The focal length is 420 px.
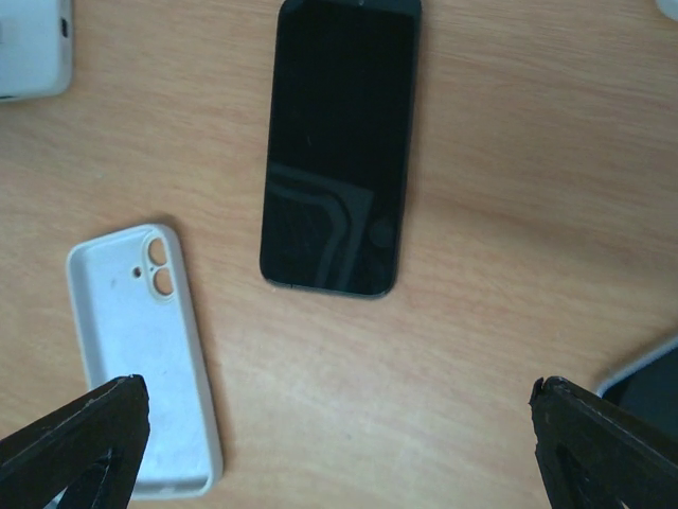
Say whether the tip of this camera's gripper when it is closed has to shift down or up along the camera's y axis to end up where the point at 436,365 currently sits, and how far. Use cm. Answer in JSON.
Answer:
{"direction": "down", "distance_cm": 2.0}

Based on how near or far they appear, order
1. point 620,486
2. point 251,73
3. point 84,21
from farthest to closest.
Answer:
1. point 84,21
2. point 251,73
3. point 620,486

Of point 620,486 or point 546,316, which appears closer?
point 620,486

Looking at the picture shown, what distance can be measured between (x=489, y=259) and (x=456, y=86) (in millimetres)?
81

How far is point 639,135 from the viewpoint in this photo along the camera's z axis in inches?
6.71

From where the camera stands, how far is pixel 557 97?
0.587 ft

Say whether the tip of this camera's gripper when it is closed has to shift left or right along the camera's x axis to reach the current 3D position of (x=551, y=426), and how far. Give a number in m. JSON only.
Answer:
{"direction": "right", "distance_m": 0.044}

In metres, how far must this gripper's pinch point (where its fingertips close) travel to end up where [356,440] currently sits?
0.129

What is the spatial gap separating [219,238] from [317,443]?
0.120m

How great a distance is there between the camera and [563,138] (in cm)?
17.9

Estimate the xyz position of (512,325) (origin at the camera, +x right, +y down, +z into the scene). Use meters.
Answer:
(0.079, 0.033, 0.186)

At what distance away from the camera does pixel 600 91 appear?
174 millimetres

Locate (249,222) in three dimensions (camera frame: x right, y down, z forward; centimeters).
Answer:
(-4.6, -1.6, 22.3)

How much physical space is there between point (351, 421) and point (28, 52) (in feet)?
0.942

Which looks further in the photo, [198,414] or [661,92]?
[198,414]

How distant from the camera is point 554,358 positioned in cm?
18.1

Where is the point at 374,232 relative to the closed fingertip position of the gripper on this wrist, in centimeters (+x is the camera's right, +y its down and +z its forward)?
(1.8, -4.3, 10.4)

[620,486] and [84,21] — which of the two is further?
[84,21]

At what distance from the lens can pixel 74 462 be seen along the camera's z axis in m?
0.069

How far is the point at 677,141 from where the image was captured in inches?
6.56

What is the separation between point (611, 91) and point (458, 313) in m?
0.114

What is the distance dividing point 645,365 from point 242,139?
0.696 ft

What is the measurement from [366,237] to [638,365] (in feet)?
0.408

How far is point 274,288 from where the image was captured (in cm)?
21.9

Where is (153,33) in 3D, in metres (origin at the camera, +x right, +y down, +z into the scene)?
(-0.106, -0.126, 0.238)

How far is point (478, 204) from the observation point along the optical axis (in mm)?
189

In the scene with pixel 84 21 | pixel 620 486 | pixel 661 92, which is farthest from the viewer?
pixel 84 21
